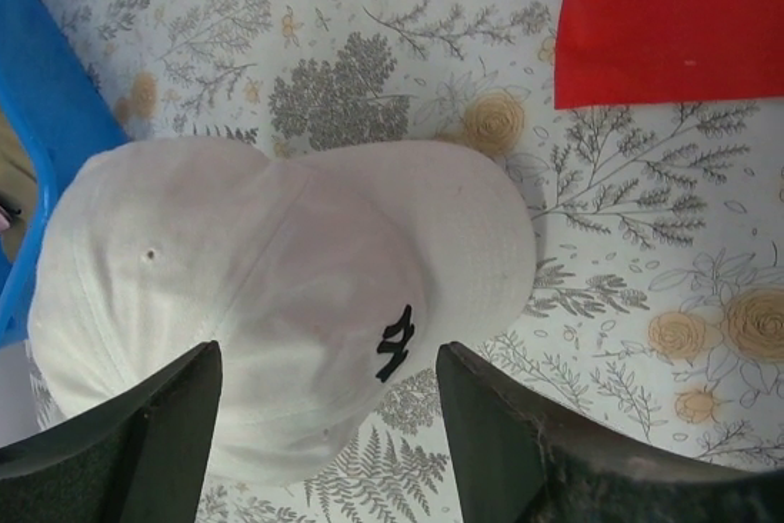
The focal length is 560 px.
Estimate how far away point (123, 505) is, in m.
0.081
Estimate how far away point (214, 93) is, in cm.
49.5
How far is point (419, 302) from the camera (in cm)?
28.4
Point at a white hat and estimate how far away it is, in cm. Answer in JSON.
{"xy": [283, 300], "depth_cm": 22.0}
